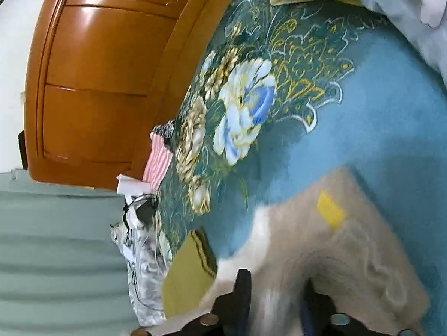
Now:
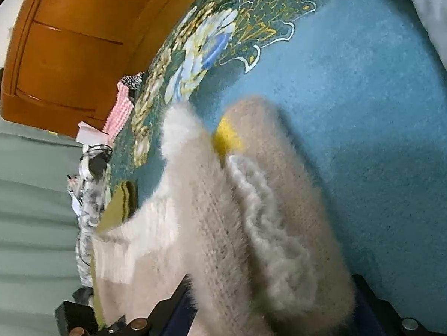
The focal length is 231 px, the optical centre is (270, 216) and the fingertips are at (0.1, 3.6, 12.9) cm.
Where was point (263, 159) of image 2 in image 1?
[363, 220]
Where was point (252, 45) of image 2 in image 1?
[304, 104]
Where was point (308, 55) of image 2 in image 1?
[364, 118]
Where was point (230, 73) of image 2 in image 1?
[290, 132]
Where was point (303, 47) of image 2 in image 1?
[358, 110]
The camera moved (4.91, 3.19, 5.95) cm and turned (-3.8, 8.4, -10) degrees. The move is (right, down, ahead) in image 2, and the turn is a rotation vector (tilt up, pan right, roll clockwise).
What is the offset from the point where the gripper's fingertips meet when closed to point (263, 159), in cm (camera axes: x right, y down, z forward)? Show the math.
Same point in image 1: (363, 220)
Lens distortion: too large to triangulate
Depth ≈ 11.8 cm
Right of the camera = (x − centre x) × depth / focal length = (263 − 270) × 11.8 / 231 = -0.4 cm
Down from the camera = (y − centre y) × depth / focal length = (159 − 216) × 11.8 / 231 = -2.9 cm
Offset = (right, down, depth) − fingertips = (-0.4, -2.9, 11.8) − (0.1, 3.6, 12.9) = (-0.5, -6.5, -1.1) cm
Would the fingertips close on that exact spot? no
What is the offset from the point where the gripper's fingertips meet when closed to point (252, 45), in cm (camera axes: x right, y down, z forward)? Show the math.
Same point in image 1: (304, 104)
Lens distortion: too large to triangulate
Depth ≈ 19.5 cm
Right of the camera ≈ -2.0 cm
Down from the camera ≈ -18.3 cm
Offset = (right, down, depth) − fingertips = (-2.0, -18.3, 19.5) − (0.1, 3.6, 12.9) = (-2.1, -21.9, 6.6) cm
Would the fingertips close on that exact spot? no
